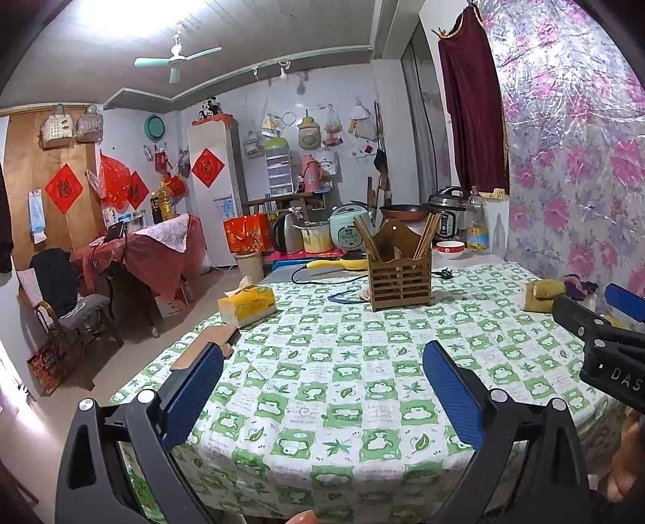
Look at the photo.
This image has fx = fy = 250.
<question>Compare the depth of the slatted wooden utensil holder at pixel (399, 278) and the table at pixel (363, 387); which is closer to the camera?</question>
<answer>The table, by the look of it.</answer>
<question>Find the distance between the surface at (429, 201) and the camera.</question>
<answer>The surface at (429, 201) sits about 117.4 cm away.</answer>
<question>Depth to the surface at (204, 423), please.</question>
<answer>Its depth is about 25.5 cm.</answer>
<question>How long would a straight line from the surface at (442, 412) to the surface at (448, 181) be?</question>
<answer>They're about 268.2 cm apart.</answer>
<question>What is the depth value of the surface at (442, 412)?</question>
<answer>The camera is 24.2 cm from the surface at (442, 412).</answer>
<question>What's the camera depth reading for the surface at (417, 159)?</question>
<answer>Roughly 226.7 cm.</answer>
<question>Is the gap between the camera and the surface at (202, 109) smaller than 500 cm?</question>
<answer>yes</answer>
